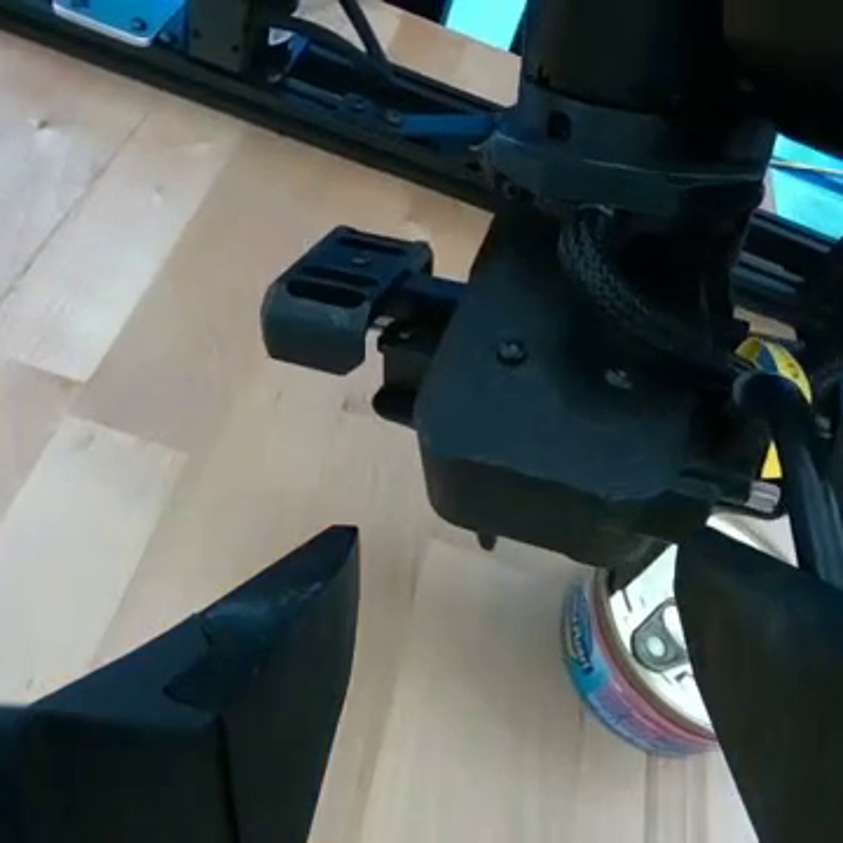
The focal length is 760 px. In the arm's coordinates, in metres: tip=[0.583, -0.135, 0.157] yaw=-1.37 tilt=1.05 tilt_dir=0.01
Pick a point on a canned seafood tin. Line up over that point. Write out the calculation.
Canned seafood tin: at (621, 628)
Where the gripper would land: (307, 796)
Error right in the picture ≈ 0.093 m
Error up in the picture ≈ 0.050 m
Picture right, in the arm's axes = (cos(yaw), sin(yaw)) = (cos(-1.37), sin(-1.37)) = (0.199, -0.980)
Picture up, in the arm's axes = (-sin(yaw), cos(yaw)) = (0.980, 0.199)
Move = error right × picture right + error up × picture up = 0.093 × (0.199, -0.980) + 0.050 × (0.980, 0.199) = (0.068, -0.081) m
Target = tip + move = (0.583, -0.135) + (0.068, -0.081) = (0.651, -0.216) m
Length of the move = √(0.068² + (-0.081)²) = 0.106 m
Lined up to begin with (within 0.02 m)? 0.106 ≥ 0.02, so no
